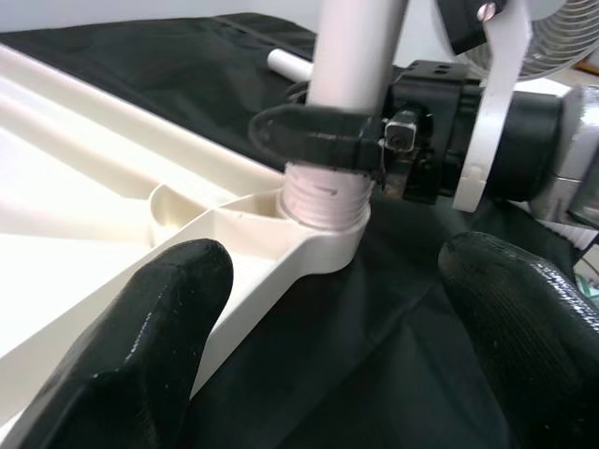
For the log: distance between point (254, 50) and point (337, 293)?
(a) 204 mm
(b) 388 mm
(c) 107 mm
b

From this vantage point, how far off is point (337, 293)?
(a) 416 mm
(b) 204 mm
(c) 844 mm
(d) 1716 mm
b

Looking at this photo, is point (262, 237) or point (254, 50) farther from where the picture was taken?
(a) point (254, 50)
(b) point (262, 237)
a

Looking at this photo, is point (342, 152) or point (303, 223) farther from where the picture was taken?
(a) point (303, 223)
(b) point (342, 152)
a

